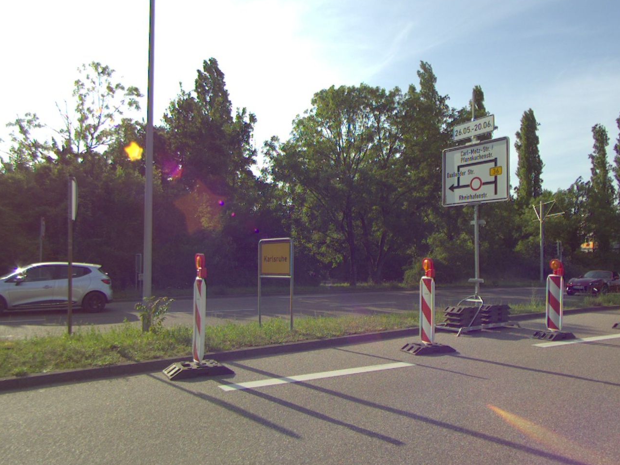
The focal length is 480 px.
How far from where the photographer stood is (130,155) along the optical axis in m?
37.2

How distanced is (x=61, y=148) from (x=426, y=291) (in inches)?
884

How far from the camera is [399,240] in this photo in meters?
30.2

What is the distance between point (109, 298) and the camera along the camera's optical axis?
14.1 m

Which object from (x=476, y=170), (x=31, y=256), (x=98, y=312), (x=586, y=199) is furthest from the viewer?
(x=586, y=199)

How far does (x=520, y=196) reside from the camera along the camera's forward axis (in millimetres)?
69032

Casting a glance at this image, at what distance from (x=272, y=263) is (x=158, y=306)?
2296 mm

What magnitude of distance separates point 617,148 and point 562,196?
99.1ft

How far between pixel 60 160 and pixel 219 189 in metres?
10.1

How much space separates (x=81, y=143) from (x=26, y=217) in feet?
37.5

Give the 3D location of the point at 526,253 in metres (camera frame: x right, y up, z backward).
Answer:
(23.68, -2.27, -52.87)

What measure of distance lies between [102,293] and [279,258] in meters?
7.69

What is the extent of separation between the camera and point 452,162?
10.9m

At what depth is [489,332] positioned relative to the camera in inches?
377

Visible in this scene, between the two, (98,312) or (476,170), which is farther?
(98,312)

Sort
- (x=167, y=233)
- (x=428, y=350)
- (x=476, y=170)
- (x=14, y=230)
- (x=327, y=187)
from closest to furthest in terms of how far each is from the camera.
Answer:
(x=428, y=350)
(x=476, y=170)
(x=14, y=230)
(x=167, y=233)
(x=327, y=187)

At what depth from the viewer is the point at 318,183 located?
28.8 meters

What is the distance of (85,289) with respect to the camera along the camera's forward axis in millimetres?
13777

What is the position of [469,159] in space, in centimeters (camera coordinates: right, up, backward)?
(347, 152, -1060)

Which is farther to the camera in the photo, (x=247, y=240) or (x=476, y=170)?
(x=247, y=240)

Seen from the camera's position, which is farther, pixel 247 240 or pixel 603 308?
pixel 247 240

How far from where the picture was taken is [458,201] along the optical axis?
1081 centimetres

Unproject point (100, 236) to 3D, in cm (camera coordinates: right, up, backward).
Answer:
(-974, -18, -2184)
